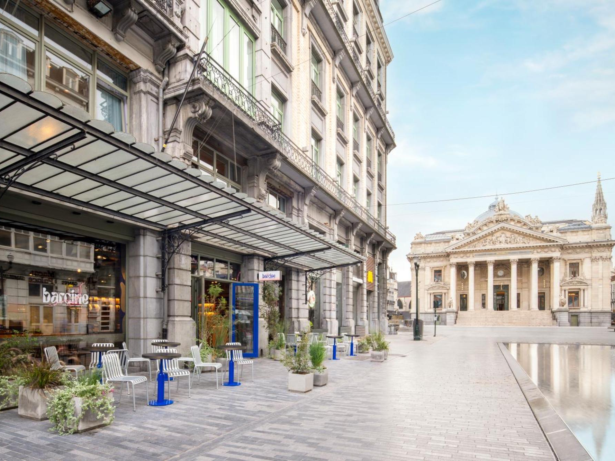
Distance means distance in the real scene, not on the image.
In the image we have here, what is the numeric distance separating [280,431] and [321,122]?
20.6 m

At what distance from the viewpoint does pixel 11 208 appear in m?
9.14

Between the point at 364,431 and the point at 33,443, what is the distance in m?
4.59

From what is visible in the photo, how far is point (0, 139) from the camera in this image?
7.18 meters

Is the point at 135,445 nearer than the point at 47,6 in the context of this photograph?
Yes

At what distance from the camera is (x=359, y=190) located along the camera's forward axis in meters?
31.8

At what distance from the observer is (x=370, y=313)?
35112mm

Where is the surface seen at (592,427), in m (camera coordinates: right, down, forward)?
(4.83, 3.34, 7.68)

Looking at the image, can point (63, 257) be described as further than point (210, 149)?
No

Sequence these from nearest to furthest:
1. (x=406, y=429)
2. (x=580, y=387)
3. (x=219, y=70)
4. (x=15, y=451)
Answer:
1. (x=15, y=451)
2. (x=406, y=429)
3. (x=580, y=387)
4. (x=219, y=70)

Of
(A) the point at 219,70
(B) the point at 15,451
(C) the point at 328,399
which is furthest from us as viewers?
(A) the point at 219,70

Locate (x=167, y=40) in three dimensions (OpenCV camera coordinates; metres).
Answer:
(-3.81, -5.18, 12.44)

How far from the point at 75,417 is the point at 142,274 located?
588 centimetres

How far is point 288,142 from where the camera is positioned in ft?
65.7

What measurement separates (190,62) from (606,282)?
86.3 metres

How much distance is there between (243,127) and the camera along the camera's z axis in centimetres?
1515

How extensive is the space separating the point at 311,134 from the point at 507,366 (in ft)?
47.7

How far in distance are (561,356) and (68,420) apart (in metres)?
21.3

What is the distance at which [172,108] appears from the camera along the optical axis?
1302 centimetres

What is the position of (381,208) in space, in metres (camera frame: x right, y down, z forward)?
(6.31, -1.91, 38.57)

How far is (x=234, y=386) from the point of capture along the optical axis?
10704 millimetres

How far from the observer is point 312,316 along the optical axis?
24733 mm

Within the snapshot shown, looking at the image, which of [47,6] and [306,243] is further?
[306,243]
